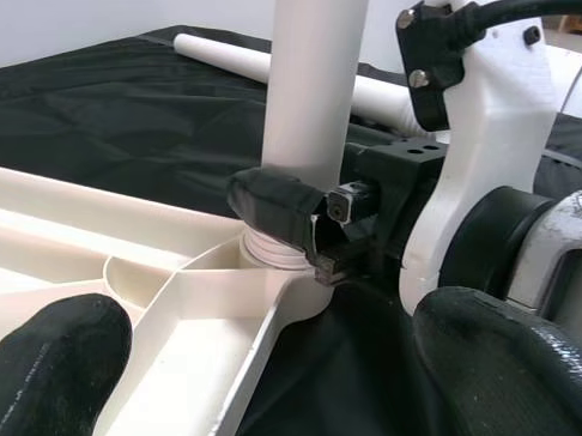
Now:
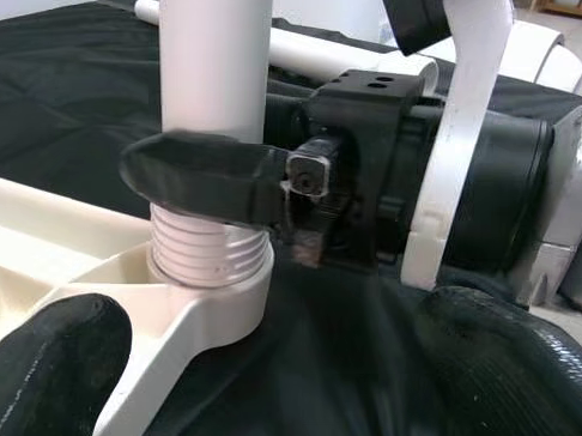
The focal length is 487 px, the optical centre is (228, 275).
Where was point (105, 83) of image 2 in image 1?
[150, 116]
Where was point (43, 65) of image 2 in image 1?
[91, 100]
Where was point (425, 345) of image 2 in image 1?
on the gripper
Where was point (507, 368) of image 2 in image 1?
on the gripper
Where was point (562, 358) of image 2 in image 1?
on the gripper
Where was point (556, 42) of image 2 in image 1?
out of view
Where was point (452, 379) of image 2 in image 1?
on the gripper
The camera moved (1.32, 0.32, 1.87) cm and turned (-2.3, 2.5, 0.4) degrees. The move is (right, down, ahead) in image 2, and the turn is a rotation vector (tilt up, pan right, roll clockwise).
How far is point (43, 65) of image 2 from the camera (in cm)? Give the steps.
Match in image 1: (91, 100)
Lens distortion: small
Corrected for the turn = (91, 100) rotated by (2.3, -2.5, -0.4) degrees = (64, 76)
Disparity in x = 64 − 43 = 21 px
Pixels from centre = 64 − 228 = -164 px
Depth = (focal length × move right − pixels from centre × move ahead) ÷ disparity = (487 × 1.32 − (-164) × 1.87) ÷ 21 = (642.84 − (-306.68)) ÷ 21 = 949.52 ÷ 21 = 45.2 cm
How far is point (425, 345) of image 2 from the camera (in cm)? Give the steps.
Match in image 1: it moves with the camera, so can't triangulate
Depth ≈ 9.6 cm
